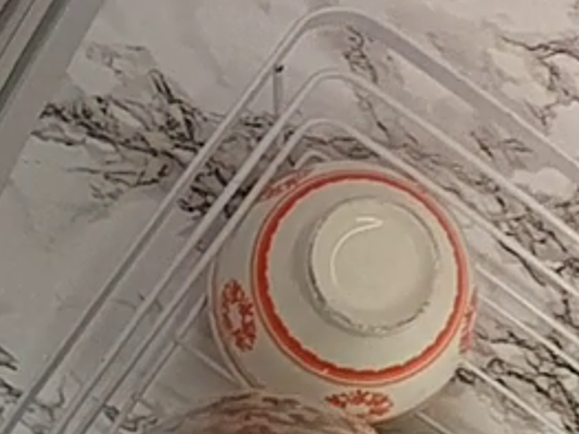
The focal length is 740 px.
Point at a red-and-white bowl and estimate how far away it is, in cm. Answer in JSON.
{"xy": [342, 278], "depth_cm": 25.1}
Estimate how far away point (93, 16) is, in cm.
36.1
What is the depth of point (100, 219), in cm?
33.9
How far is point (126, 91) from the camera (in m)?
0.353
